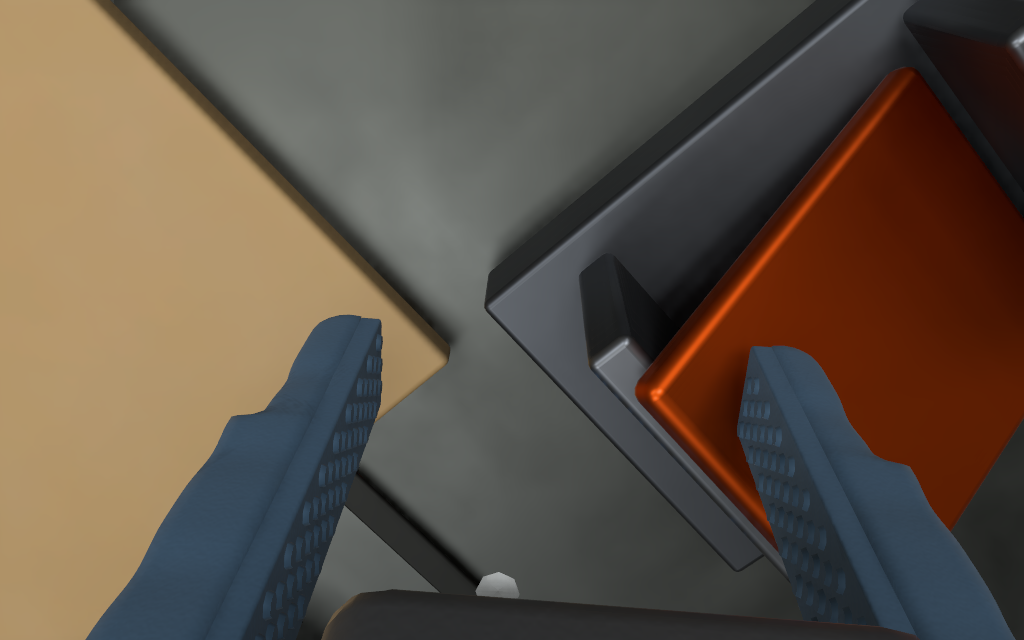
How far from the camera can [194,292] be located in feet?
0.790

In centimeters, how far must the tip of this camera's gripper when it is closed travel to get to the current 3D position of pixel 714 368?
2.7

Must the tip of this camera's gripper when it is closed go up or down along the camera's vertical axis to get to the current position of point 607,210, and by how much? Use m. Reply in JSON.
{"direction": "up", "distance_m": 0.034}

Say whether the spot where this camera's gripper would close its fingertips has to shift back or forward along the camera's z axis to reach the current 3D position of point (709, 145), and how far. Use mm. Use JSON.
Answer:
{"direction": "forward", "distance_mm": 42}

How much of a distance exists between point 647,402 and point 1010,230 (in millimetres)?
92

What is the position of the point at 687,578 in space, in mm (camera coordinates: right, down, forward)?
(51, 75, 282)

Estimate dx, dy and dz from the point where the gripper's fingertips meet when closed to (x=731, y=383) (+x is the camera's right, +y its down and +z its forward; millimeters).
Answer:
(30, 2, 3)

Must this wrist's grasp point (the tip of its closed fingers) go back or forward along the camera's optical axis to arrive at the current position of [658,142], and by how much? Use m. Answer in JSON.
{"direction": "forward", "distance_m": 0.055}

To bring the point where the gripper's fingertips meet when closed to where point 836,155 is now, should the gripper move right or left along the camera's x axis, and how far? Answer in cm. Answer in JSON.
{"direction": "right", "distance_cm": 5.3}

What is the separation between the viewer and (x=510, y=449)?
0.267 metres

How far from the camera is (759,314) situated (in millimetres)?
174

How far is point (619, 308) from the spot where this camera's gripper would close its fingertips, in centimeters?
2.5

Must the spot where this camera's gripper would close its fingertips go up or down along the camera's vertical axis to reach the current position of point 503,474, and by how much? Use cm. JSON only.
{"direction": "down", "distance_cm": 3.4}

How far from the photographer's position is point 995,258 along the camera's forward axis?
0.198 metres

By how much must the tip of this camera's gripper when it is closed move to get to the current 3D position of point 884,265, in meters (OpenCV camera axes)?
(0.063, -0.020, 0.018)

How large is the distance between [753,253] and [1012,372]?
2.64 inches

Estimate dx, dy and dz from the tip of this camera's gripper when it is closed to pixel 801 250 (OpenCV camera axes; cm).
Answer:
(4.5, -2.2, 1.0)

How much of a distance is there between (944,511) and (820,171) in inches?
2.81

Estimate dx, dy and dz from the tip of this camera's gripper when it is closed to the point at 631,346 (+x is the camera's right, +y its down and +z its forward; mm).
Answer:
(13, -5, 6)

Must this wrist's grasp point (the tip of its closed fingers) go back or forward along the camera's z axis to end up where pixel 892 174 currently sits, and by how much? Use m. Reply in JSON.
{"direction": "forward", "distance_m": 0.019}
